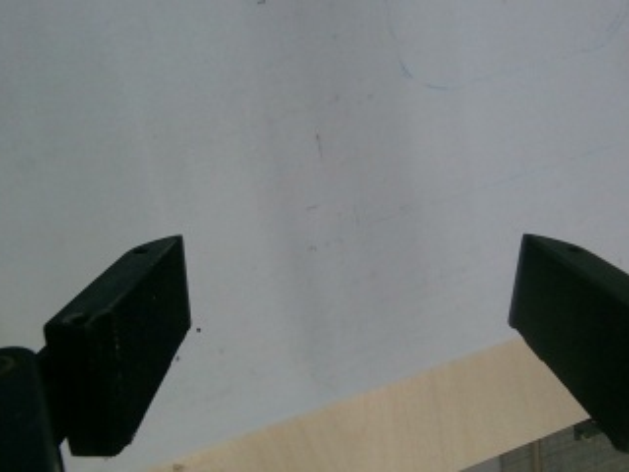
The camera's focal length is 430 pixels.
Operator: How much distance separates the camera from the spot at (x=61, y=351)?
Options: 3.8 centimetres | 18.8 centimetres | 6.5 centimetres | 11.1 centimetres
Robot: 6.5 centimetres
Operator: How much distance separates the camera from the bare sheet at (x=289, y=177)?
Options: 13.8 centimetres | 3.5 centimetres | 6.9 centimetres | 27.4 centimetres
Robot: 27.4 centimetres
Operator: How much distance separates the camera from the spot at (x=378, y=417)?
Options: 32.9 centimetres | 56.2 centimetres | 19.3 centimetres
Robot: 32.9 centimetres
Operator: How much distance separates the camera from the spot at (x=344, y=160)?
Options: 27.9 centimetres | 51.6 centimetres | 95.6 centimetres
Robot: 27.9 centimetres
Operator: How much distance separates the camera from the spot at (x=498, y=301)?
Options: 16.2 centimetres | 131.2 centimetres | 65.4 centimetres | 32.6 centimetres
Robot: 32.6 centimetres
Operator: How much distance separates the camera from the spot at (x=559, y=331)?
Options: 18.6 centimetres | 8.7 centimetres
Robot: 8.7 centimetres
